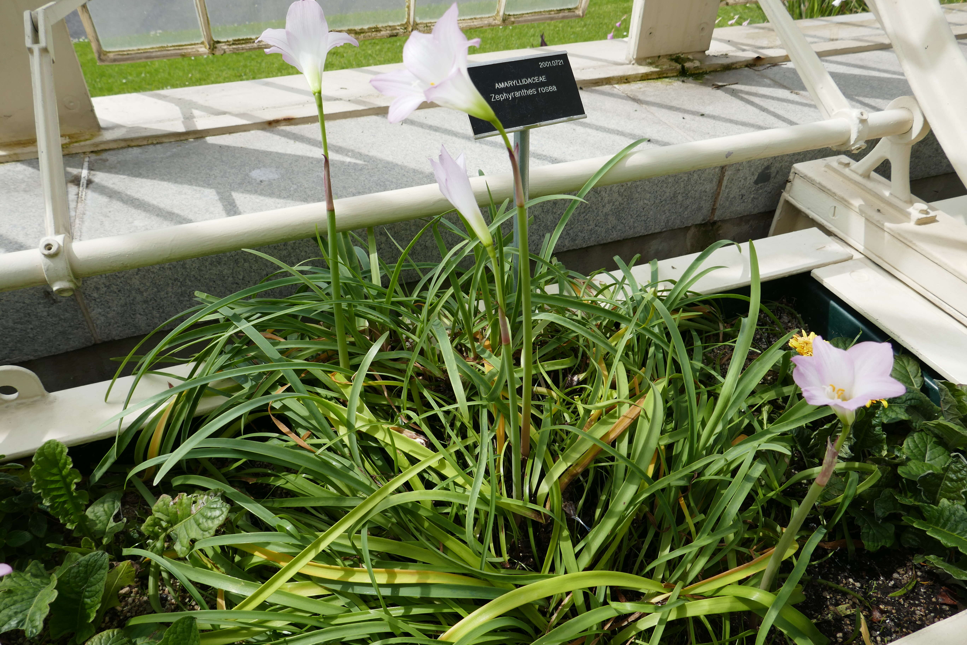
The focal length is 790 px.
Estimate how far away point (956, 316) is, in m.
0.859
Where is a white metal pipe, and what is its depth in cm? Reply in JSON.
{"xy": [46, 123], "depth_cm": 79.8}
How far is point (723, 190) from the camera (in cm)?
111.8
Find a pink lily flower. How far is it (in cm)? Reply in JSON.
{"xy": [846, 376], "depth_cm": 44.2}
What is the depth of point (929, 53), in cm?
84.4
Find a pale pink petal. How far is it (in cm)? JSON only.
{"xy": [460, 192], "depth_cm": 47.9}
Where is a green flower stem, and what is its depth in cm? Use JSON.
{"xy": [527, 325], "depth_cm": 54.0}
